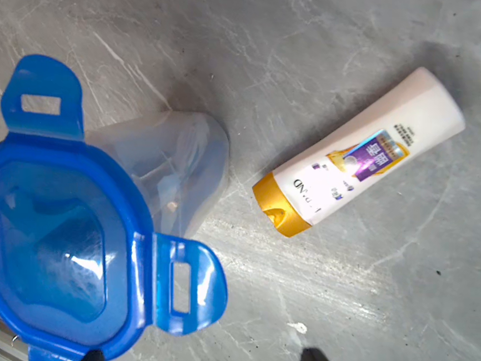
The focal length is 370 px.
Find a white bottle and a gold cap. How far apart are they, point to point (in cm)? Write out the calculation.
White bottle: at (416, 116), depth: about 19.6 cm
Gold cap: at (271, 200), depth: about 23.7 cm
Difference in the image plane: about 8.2 cm
Depth difference = 23.7 - 19.6 = 4.1 cm
Distance = sqrt(difference in the image plane^2 + depth difference^2) = sqrt(8.2^2 + 4.1^2) = 9.2 cm
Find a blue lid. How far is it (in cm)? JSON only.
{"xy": [64, 251], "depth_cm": 13.5}
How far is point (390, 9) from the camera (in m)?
0.21
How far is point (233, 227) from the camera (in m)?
0.28
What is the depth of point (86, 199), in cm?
12.7
